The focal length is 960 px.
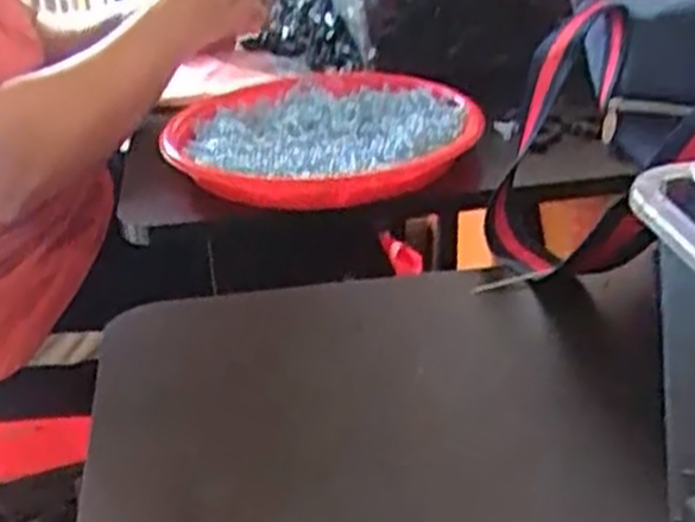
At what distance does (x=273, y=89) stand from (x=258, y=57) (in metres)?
0.205

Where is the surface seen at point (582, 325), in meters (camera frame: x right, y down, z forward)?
(0.132, 0.036, 0.549)

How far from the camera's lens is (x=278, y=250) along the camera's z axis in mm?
683

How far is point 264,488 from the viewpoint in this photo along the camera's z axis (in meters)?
0.580

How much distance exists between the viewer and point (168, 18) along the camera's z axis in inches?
38.22

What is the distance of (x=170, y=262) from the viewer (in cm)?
83.3

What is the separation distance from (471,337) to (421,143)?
0.680 ft

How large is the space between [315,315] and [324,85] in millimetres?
357

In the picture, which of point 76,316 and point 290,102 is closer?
point 290,102

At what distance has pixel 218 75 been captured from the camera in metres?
1.016

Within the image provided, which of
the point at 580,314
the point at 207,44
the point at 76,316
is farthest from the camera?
the point at 207,44

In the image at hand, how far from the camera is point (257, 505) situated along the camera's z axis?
0.579m

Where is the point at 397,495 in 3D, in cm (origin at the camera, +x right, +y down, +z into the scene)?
(2.9, 13.9, 57.2)

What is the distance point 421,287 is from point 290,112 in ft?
0.937

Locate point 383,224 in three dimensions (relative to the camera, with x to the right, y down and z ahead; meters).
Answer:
(0.025, -0.026, 0.674)

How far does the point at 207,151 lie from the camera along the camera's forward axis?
73.1cm

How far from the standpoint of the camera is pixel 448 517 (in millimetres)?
561

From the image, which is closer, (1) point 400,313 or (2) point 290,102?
(1) point 400,313

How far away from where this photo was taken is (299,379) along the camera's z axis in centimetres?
56.4

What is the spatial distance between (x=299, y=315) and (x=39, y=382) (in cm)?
47.4

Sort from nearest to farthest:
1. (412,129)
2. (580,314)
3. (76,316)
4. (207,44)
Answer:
(580,314) < (412,129) < (76,316) < (207,44)

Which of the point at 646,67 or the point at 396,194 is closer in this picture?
the point at 646,67

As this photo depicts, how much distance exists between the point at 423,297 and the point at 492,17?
0.417 m
